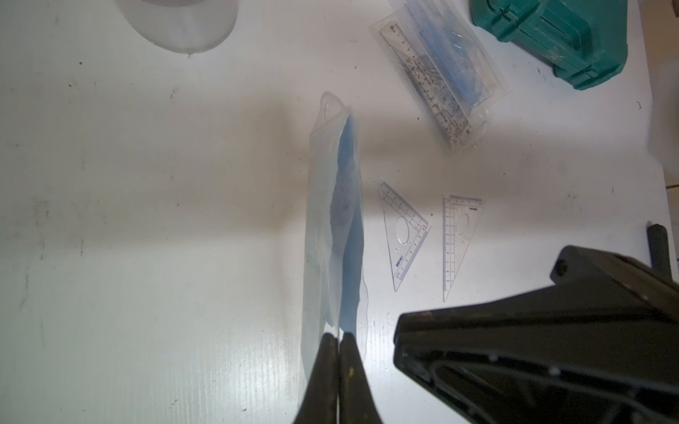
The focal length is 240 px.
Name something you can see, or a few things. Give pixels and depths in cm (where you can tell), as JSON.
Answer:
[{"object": "tape roll", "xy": [179, 25], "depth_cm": 18.7}, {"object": "white worktop", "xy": [147, 220], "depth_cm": 19.4}, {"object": "green case", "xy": [551, 36], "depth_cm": 31.6}, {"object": "clear pouch", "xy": [332, 235]}, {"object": "blue card", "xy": [347, 220]}, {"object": "set square", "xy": [403, 235], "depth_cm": 26.3}]

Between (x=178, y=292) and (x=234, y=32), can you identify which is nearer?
(x=178, y=292)

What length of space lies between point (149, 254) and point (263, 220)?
0.092 metres

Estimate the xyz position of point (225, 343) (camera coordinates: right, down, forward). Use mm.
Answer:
(-97, 106, 203)

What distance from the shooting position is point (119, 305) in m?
0.183

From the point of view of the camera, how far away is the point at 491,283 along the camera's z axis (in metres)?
0.296

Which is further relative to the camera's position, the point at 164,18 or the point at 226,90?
the point at 226,90

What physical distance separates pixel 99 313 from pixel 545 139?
21.50 inches

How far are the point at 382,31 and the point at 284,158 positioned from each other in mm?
190

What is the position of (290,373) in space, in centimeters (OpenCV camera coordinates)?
(-4.4, 13.9, 21.6)

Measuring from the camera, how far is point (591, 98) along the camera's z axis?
0.397 meters

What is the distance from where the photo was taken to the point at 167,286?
194 millimetres

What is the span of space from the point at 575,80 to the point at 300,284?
49.9 cm

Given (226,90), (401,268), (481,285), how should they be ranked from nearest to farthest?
1. (226,90)
2. (401,268)
3. (481,285)

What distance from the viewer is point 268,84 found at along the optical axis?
0.768 ft

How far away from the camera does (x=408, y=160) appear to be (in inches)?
10.81

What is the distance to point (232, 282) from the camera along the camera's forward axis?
208 mm

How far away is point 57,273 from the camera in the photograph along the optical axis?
0.177 metres
